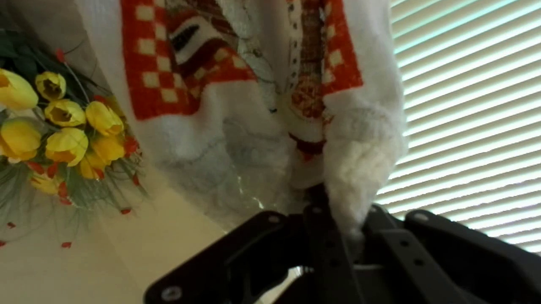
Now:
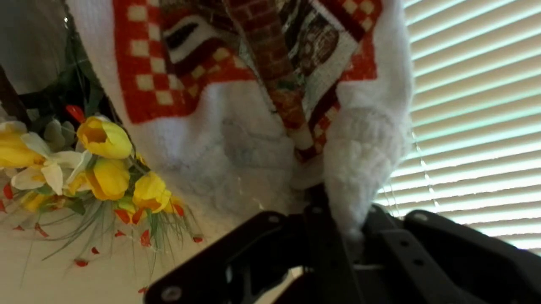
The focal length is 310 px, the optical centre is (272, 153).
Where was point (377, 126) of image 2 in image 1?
moved
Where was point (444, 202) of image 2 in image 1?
hidden
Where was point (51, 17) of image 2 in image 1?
out of view
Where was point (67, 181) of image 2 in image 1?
out of view
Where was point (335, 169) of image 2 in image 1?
moved
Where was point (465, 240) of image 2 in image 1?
on the gripper
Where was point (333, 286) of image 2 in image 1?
on the gripper
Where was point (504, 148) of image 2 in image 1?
hidden
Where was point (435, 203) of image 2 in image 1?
hidden
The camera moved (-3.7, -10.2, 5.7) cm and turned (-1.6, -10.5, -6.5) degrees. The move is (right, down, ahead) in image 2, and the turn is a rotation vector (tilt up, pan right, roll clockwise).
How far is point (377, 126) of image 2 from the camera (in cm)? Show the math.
Same point in image 1: it moved, so can't triangulate
Estimated depth ≈ 12.6 cm
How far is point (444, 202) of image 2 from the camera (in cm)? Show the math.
Same point in image 1: hidden, so can't triangulate
Estimated depth ≈ 68.2 cm
